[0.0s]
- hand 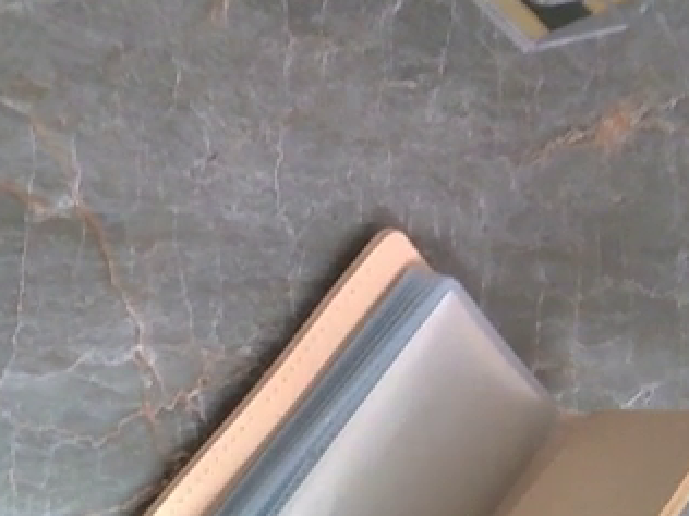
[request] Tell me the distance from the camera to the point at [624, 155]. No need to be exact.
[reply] About 25 centimeters.
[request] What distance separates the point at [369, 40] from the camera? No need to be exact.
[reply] Roughly 20 centimeters from the viewpoint.
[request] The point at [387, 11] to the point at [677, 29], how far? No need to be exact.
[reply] ~10 centimeters
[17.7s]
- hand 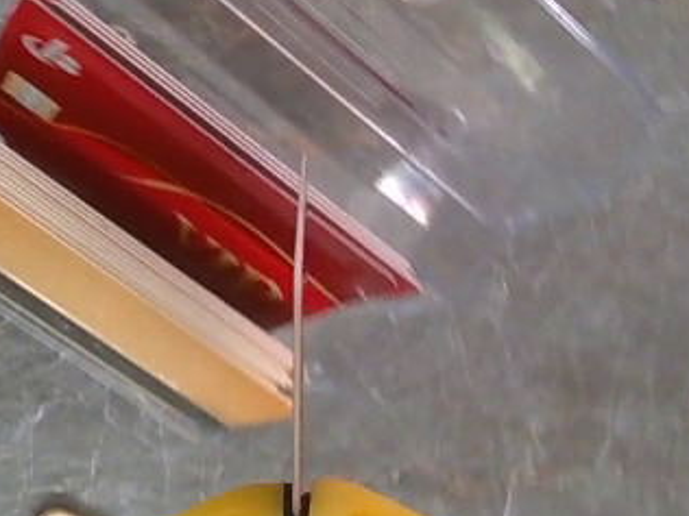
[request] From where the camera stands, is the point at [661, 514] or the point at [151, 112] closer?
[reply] It looks like the point at [151, 112] is nearer.
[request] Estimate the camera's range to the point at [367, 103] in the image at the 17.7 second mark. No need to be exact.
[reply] It's 24 centimeters away.
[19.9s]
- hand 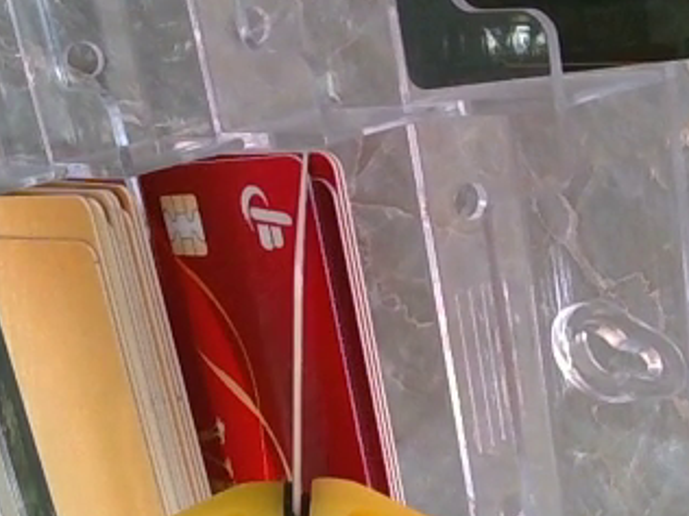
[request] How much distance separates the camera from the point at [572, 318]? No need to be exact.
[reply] About 27 centimeters.
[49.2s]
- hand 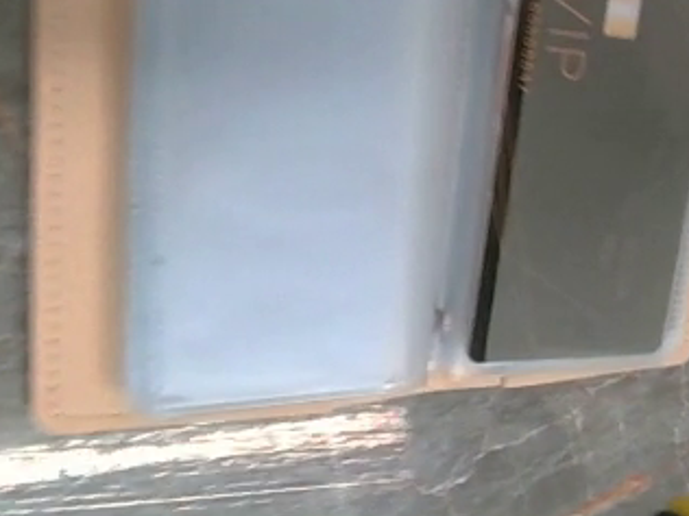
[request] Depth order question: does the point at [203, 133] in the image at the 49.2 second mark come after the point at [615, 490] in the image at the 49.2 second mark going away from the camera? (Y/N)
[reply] N
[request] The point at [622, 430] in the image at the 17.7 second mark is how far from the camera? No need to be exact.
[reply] 28 centimeters from the camera.
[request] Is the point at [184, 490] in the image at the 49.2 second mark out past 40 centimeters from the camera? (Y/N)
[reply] N
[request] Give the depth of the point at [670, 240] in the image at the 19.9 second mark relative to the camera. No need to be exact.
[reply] Depth: 29 centimeters.
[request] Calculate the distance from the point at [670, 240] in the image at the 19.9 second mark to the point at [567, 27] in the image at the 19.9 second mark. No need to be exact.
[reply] Looks like 18 centimeters.
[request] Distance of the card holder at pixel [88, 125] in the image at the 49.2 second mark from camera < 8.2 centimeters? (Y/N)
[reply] N
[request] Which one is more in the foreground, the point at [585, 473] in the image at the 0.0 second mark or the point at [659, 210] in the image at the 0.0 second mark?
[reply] I'd say the point at [585, 473] in the image at the 0.0 second mark.
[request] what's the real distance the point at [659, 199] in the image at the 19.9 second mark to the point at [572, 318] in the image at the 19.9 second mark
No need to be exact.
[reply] Around 5 centimeters, point to point.
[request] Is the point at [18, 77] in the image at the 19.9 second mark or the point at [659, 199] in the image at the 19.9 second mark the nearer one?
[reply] That's the point at [18, 77] in the image at the 19.9 second mark.
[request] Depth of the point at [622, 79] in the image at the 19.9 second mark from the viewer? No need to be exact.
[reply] 27 centimeters, roughly.
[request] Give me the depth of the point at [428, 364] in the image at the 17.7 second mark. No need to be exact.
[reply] About 25 centimeters from the camera.
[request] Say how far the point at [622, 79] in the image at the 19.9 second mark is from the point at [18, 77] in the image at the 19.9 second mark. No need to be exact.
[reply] Somewhere around 18 centimeters.
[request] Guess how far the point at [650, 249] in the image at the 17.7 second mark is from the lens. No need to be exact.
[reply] 28 centimeters from the camera.
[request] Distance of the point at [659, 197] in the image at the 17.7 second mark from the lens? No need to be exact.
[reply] Roughly 28 centimeters.
